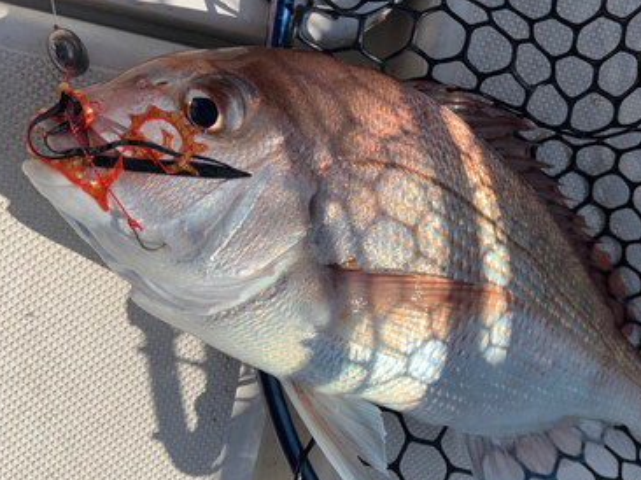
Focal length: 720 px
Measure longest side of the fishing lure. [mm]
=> about 100 mm
